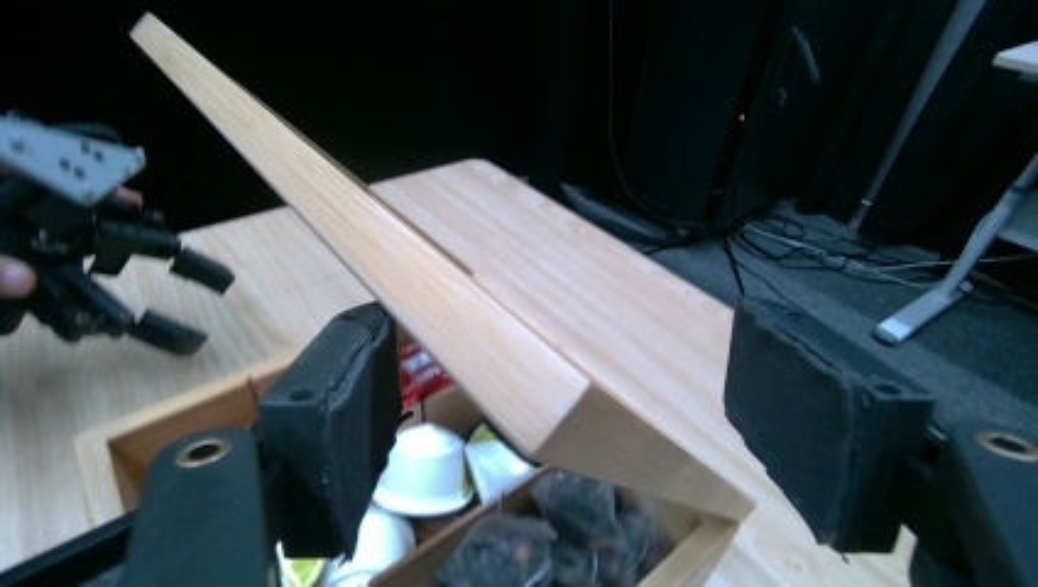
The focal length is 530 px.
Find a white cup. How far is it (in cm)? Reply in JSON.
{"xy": [422, 490], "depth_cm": 25.9}
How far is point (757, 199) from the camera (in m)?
1.891
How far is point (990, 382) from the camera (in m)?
1.398
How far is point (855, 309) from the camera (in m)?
1.622
